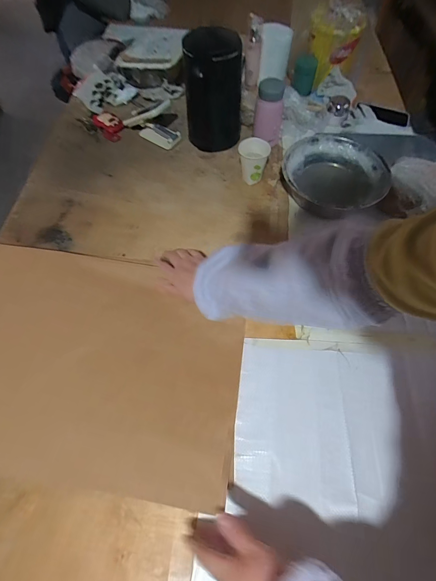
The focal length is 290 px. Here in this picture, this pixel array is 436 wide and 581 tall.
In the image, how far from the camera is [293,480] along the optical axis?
43.9 centimetres

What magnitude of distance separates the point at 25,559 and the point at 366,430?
0.529 meters

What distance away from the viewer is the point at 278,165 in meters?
0.766

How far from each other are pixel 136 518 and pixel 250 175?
70.3 centimetres

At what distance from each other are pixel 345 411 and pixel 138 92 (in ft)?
3.314

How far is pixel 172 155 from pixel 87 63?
450mm

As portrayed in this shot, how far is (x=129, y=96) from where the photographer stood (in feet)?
2.971

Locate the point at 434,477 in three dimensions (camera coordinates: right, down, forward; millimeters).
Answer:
(325, 281, 441)

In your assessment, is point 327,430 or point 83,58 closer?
point 327,430

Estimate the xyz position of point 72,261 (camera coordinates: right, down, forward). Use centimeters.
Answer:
(-28.9, -5.8, 58.2)

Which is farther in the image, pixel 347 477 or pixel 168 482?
pixel 347 477

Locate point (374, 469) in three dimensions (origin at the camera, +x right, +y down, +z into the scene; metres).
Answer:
(0.239, 0.275, 0.450)

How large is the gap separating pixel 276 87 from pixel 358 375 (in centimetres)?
67.9

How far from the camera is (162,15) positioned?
45.35 inches

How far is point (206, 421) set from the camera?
434mm

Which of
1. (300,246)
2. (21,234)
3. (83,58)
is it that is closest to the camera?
(300,246)

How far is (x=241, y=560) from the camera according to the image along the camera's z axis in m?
0.339

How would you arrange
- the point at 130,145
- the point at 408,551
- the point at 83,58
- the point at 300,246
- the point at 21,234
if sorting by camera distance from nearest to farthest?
1. the point at 300,246
2. the point at 408,551
3. the point at 21,234
4. the point at 130,145
5. the point at 83,58

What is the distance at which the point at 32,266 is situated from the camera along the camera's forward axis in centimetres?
57.9

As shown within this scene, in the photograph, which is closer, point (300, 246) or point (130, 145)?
point (300, 246)

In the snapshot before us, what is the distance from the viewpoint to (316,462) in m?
0.452

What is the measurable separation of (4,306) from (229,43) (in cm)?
69.2

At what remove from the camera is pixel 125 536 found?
1.345 ft
